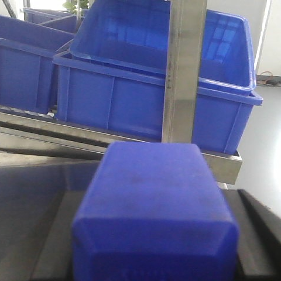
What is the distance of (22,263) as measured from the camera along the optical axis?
7.5 centimetres

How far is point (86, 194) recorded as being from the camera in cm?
8.3

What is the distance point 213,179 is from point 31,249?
5.6 cm

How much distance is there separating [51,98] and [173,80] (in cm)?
35.2

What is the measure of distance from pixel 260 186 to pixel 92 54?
156.5 centimetres

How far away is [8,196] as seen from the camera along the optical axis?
1.700ft

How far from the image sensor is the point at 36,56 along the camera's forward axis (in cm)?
69.9

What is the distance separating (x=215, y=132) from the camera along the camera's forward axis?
66.8cm

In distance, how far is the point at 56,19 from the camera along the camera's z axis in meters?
1.180

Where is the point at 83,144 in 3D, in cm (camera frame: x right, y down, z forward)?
(-12.9, 0.8, 67.3)

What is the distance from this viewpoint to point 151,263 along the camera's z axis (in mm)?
70

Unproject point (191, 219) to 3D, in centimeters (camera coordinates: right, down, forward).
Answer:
(1.3, 1.9, 7.2)

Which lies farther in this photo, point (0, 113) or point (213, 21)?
point (213, 21)

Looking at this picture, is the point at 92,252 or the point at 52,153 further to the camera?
the point at 52,153

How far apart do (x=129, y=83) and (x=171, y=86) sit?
119 millimetres

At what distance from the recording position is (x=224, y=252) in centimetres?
6.9

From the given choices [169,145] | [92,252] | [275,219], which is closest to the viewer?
[92,252]

